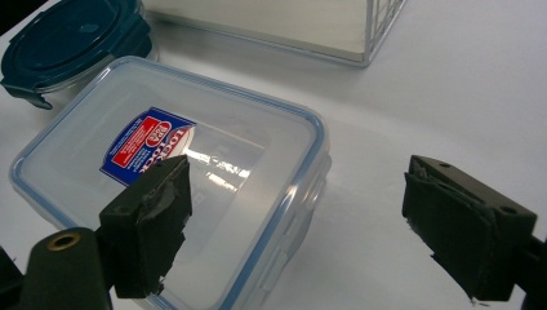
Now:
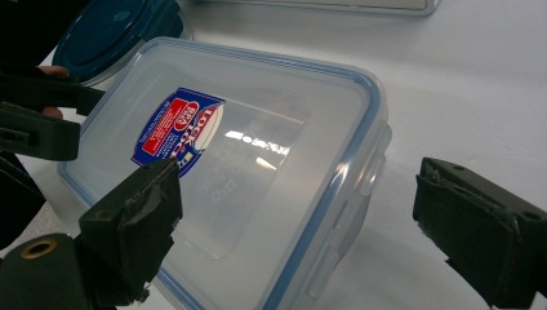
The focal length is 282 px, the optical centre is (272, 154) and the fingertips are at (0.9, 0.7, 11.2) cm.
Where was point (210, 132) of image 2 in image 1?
[182, 150]
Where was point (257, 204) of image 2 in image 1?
[221, 216]
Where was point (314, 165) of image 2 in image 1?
[269, 186]
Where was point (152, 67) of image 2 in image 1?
[123, 84]
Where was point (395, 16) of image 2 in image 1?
[339, 64]
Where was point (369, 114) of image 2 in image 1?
[315, 146]
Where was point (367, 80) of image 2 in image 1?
[315, 120]
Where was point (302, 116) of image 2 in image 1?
[262, 144]
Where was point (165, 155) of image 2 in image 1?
[137, 168]
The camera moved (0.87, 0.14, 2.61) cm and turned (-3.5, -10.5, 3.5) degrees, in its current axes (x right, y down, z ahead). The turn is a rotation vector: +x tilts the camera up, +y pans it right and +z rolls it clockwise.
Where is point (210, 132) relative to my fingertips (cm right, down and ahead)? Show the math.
Match in image 1: (182, 150)
Lens distortion: small
With the camera's turn undone = (182, 150) rotated by (3.5, 10.5, -3.5) degrees = (236, 137)
Parallax in x = 236 - 210 = 26 px
Pixels from centre = 236 - 272 = -36 px
Depth = (focal length * move right - pixels from centre * move ahead) / parallax = (282 * 0.87 - (-36) * 2.61) / 26 = (245.34 - (-93.96)) / 26 = 339.3 / 26 = 13.1 cm
Right of the camera = (x - centre x) * depth / focal length = (210 - 272) * 13.1 / 282 = -2.9 cm
Down from the camera = (y - centre y) * depth / focal length = (132 - 154) * 13.1 / 282 = -1.0 cm
From the fingertips = (right, down, depth) - fingertips = (-2.9, -1.0, 13.1) - (0.9, 0.7, 11.2) = (-3.8, -1.7, 1.9) cm
Between the fingers? no
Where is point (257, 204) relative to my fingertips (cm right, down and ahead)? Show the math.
Match in image 1: (221, 216)
Lens distortion: small
With the camera's turn undone = (221, 216) rotated by (3.5, 10.5, -3.5) degrees = (277, 199)
Parallax in x = 277 - 257 = 20 px
Pixels from centre = 277 - 272 = 5 px
Depth = (focal length * move right - pixels from centre * move ahead) / parallax = (282 * 0.87 - 5 * 2.61) / 20 = (245.34 - 13.05) / 20 = 232.29 / 20 = 11.6 cm
Right of the camera = (x - centre x) * depth / focal length = (257 - 272) * 11.6 / 282 = -0.6 cm
Down from the camera = (y - centre y) * depth / focal length = (204 - 154) * 11.6 / 282 = 2.1 cm
From the fingertips = (right, down, depth) - fingertips = (-0.6, 2.1, 11.6) - (0.9, 0.7, 11.2) = (-1.5, 1.4, 0.4) cm
Between the fingers? maybe
